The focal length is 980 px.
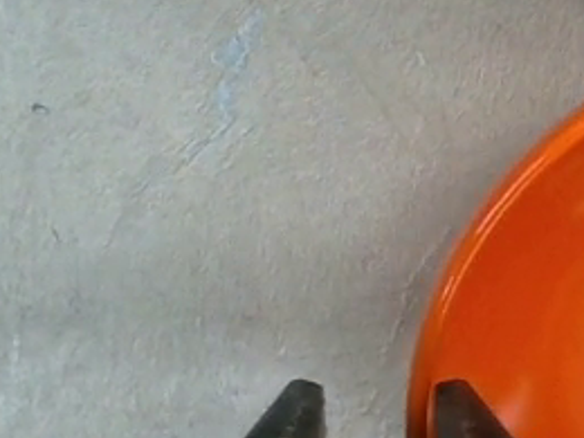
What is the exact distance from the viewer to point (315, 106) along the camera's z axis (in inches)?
7.23

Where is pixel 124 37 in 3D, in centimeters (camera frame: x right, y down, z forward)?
(-2.9, -3.2, 18.1)

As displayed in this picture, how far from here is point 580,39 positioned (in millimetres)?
180

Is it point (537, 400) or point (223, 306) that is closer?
point (537, 400)

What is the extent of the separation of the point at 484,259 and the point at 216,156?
2.35 inches

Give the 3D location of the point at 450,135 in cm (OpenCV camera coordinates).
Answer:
(3.0, -1.5, 18.4)

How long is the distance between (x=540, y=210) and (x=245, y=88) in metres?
0.06

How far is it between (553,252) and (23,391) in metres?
0.11

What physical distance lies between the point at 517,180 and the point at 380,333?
6.4cm

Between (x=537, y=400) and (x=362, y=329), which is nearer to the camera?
(x=537, y=400)

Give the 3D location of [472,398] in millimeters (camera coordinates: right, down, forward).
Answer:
(25, 25, 131)

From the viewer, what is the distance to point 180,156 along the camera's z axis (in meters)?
0.19

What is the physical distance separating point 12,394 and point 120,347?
0.94 inches

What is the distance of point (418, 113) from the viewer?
18.3 centimetres

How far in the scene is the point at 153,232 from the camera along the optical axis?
0.622 feet

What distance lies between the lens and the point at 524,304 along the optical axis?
0.16 meters

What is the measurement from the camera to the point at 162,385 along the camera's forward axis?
197 millimetres

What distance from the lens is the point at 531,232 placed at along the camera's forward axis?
6.18 inches

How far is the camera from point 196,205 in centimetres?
18.8

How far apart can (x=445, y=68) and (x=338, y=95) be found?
0.02m
